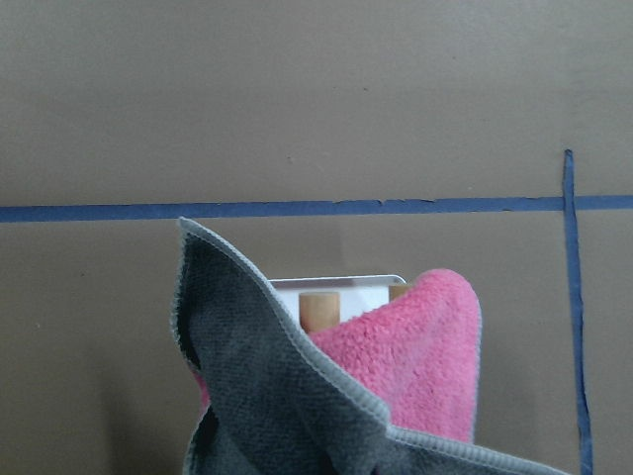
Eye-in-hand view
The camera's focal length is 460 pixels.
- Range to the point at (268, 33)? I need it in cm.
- The depth is 31.2 cm.
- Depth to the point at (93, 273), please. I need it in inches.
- Around 11.4 in.
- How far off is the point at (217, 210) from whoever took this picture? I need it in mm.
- The camera is 301 mm from the point at (217, 210).
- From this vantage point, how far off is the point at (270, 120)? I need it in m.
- Its depth is about 0.308 m.
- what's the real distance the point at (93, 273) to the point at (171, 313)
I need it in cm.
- Approximately 5.5 cm.
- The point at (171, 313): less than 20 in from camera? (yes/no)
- yes
